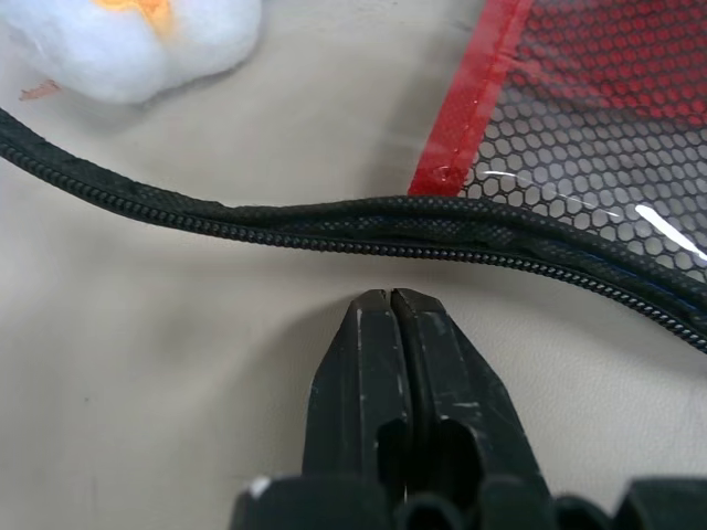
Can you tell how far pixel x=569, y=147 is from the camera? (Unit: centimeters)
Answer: roughly 9.9 centimetres
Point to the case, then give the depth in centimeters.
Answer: x=573, y=122, 10.3 centimetres
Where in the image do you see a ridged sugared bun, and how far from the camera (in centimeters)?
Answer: no ridged sugared bun visible
